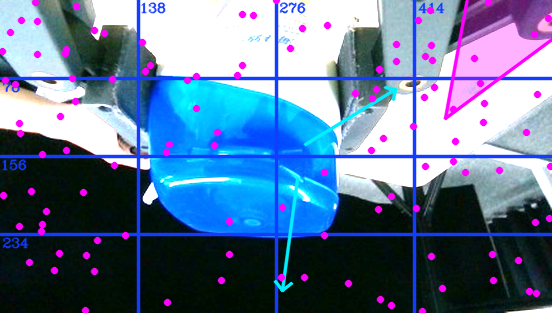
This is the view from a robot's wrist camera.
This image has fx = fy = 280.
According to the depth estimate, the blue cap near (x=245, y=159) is 0.06 m from the camera.
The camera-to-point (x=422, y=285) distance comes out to 1.26 m.
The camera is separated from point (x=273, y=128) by 0.07 m.
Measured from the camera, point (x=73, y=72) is 0.06 m away.
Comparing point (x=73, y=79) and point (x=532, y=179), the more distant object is point (x=532, y=179).
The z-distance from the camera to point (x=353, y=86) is 0.07 m.
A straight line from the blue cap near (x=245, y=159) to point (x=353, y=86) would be 0.03 m long.
